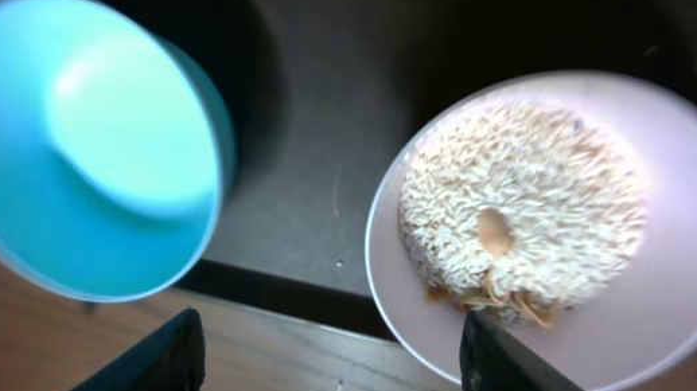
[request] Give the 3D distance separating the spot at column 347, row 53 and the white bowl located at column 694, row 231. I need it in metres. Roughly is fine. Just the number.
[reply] 0.14
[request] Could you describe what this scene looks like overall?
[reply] Looking down from above, two round containers sit on a dark surface with a wooden surface along the lower edge. One is blue and looks empty, while the other is pale and holds what looks like grains of rice with a small brown oval item and some brownish bits. Two dark gripper fingertips poke in at the bottom of the picture.
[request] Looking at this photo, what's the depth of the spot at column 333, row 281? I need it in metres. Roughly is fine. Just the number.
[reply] 0.21
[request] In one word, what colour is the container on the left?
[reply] Blue
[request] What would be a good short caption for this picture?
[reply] A gripper hovers near two round containers, one of them filled with rice-like grains.
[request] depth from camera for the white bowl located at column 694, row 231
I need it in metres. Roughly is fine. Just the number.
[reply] 0.15
